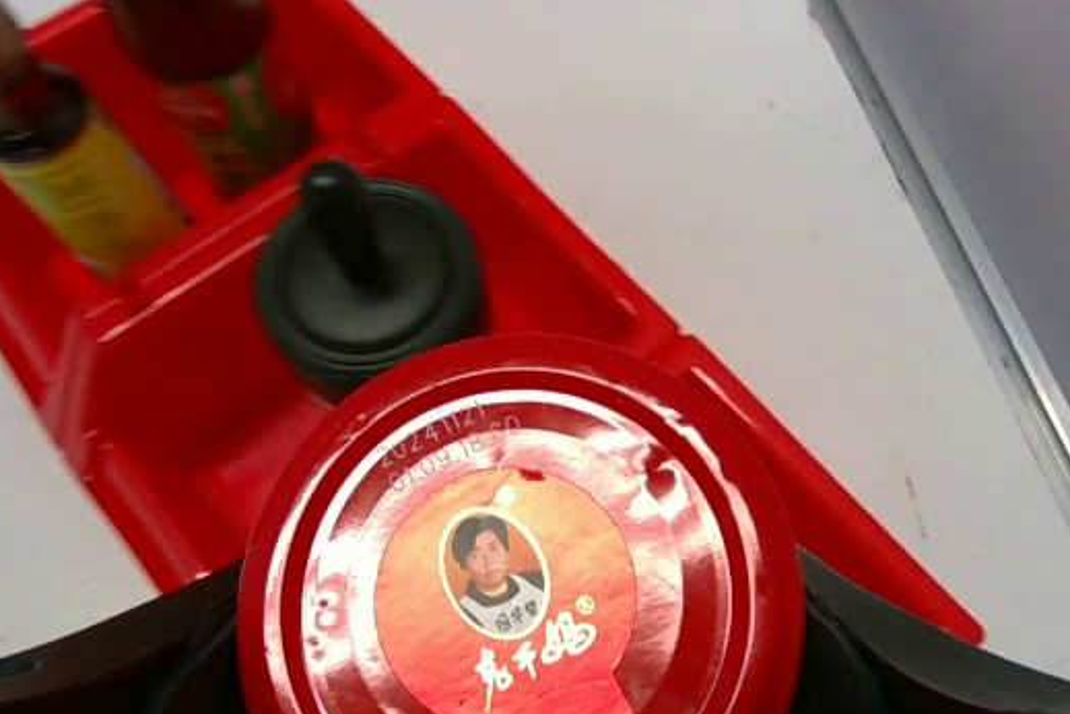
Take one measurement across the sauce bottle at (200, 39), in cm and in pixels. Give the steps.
Actual size ≈ 4.4 cm
Edges: (145, 67), (265, 7)
Size in the image = sqrt((265 - 145)^2 + (67 - 7)^2) = 134 px
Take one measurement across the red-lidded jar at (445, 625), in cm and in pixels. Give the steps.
Actual size ≈ 6.1 cm
Edges: (239, 623), (800, 630)
Size in the image = sqrt((800 - 239)^2 + (630 - 623)^2) = 561 px
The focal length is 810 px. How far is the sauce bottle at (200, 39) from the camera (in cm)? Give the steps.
Distance from the camera = focal length * actual size / size in the image = 810 * 4.4 / 134 = 26.6 cm
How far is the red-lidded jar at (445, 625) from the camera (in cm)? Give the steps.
Distance from the camera = focal length * actual size / size in the image = 810 * 6.1 / 561 = 8.8 cm
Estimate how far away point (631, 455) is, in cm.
9.1
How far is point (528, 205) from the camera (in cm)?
26.0
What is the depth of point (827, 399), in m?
0.321
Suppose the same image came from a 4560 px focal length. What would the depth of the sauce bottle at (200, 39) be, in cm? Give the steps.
Distance from the camera = focal length * actual size / size in the image = 4560 * 4.4 / 134 = 149.7 cm
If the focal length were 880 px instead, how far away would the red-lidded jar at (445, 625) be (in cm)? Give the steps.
Distance from the camera = focal length * actual size / size in the image = 880 * 6.1 / 561 = 9.6 cm
